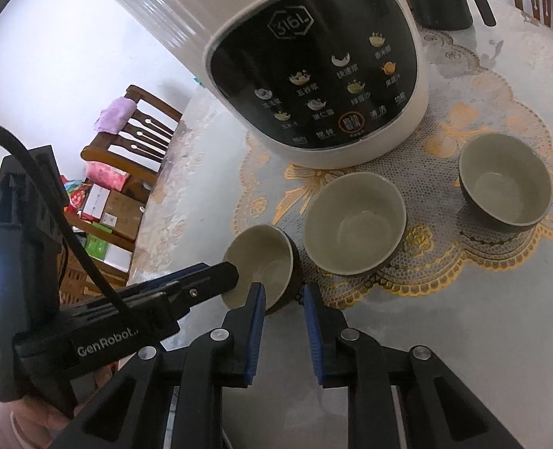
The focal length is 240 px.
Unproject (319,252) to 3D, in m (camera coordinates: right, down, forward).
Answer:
(0.024, 0.016, 0.132)

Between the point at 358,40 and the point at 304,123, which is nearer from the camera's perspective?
the point at 358,40

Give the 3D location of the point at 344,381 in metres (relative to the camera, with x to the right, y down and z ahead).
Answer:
(0.022, 0.051, 0.064)

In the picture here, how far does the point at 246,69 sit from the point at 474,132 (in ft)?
0.541

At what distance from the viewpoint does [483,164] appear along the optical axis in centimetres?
10.1

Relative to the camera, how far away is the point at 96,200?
1.325 meters

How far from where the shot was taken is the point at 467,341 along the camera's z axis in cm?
8.4

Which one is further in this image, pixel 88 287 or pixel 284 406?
pixel 88 287

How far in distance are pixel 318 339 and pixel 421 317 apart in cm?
7.1

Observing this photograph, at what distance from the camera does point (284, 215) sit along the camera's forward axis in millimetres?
195

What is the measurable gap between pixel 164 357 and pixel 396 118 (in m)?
0.163

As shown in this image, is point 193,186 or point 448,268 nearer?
point 448,268

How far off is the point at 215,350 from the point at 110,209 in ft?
5.793

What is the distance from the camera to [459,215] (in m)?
0.114

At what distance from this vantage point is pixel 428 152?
0.142 m

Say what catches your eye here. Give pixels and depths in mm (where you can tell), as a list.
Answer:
- tabletop (478, 355)
- white appliance (323, 65): 91 mm

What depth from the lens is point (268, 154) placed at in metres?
0.245

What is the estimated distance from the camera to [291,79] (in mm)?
99
